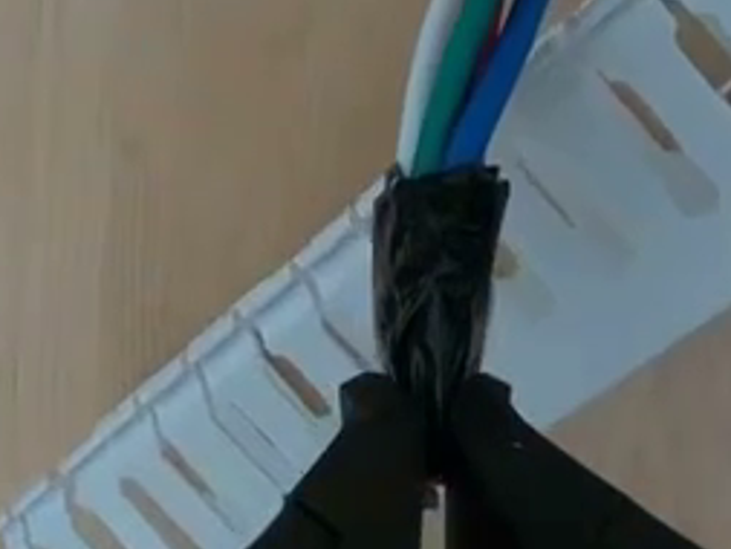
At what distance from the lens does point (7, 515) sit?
0.819ft

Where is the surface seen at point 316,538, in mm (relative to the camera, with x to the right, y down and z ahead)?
(-4, 19, 69)

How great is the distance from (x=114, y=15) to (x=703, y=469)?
159 mm

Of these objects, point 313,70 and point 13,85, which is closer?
point 313,70

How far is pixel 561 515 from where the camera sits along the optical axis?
0.239 feet

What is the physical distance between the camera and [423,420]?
97mm

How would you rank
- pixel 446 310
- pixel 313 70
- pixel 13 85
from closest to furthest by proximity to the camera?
pixel 446 310, pixel 313 70, pixel 13 85

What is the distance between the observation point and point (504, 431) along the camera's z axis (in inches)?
3.58

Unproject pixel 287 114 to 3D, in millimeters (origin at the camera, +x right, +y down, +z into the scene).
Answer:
(-17, -34, 199)

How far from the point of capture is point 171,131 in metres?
0.207

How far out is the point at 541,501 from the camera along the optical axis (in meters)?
0.076

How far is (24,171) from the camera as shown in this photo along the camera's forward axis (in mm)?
220

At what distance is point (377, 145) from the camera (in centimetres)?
19.5

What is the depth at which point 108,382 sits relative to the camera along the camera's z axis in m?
0.230

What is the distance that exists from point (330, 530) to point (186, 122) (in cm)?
15.0

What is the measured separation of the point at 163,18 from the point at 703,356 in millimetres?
133

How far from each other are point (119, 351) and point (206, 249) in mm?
36

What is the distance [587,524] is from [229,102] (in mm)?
149

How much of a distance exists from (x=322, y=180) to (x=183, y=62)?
40mm

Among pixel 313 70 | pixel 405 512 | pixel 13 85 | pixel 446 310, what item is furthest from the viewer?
pixel 13 85

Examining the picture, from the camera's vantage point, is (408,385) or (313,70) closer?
(408,385)

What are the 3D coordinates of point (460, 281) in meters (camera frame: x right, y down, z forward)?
(0.010, 0.001, 0.103)
